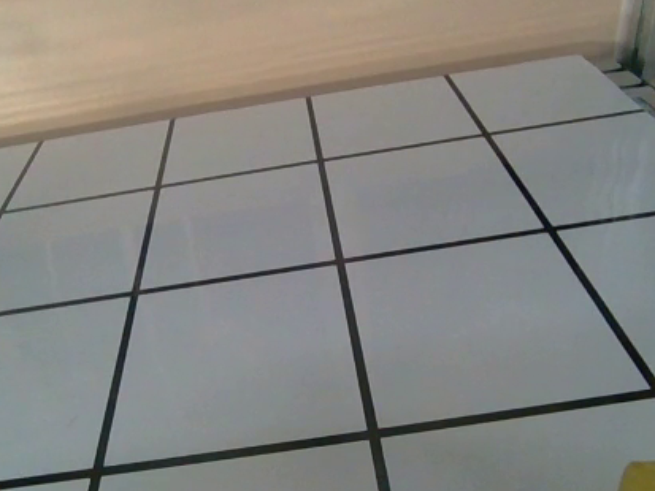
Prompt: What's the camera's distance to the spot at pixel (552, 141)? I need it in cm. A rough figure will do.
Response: 37 centimeters

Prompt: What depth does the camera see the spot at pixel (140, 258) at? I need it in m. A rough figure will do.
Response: 0.32 meters

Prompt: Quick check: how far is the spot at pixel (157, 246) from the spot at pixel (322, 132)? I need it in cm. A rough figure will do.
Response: 14 centimeters

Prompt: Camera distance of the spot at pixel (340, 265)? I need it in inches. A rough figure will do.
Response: 12 inches

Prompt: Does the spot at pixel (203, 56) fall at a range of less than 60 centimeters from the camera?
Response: yes

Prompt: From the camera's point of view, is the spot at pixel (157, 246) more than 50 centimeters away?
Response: no

